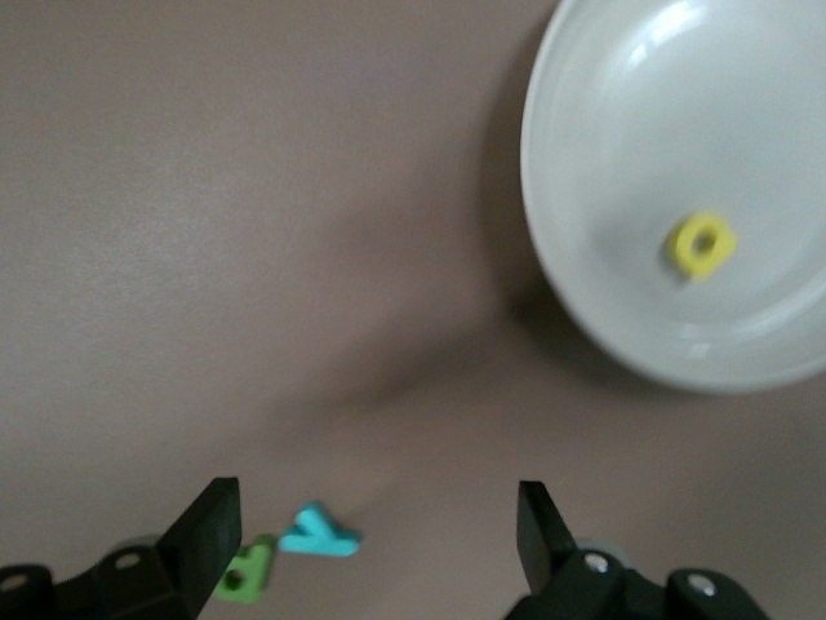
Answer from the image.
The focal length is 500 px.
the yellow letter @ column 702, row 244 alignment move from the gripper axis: Right: 13.8 cm, then up: 8.2 cm.
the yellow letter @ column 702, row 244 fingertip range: 17.4 cm.
